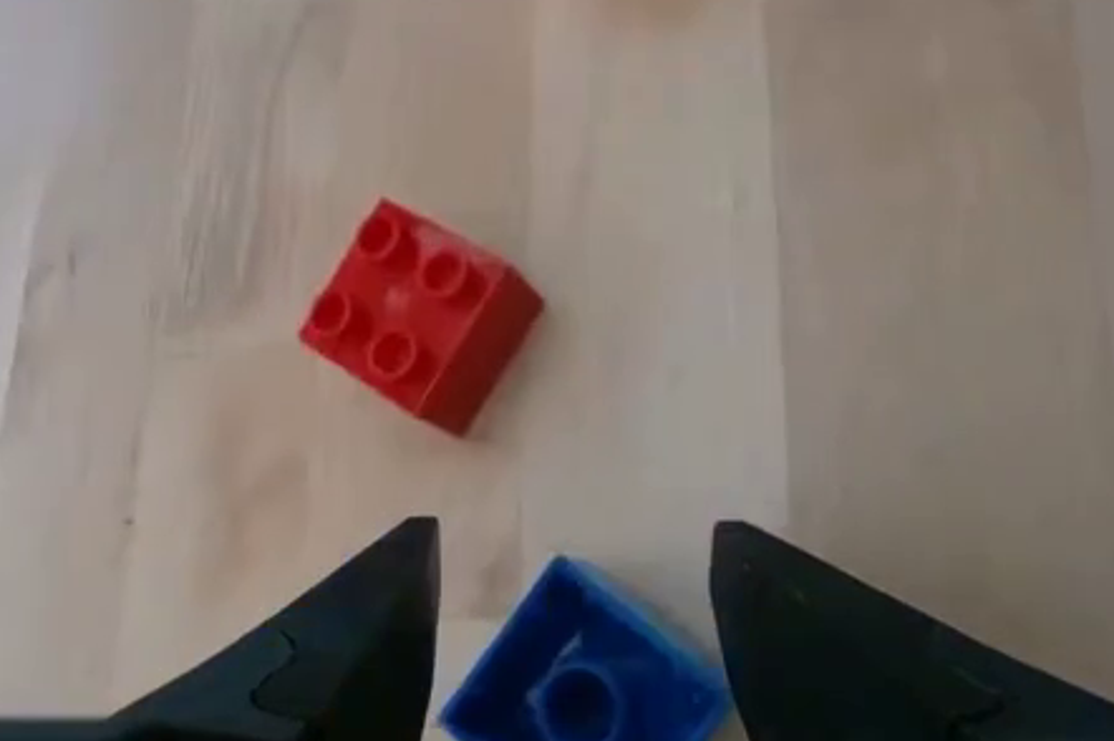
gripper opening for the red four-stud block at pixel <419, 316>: 3.6 centimetres
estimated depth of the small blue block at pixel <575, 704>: 12.6 centimetres
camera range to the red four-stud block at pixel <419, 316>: 14.3 centimetres
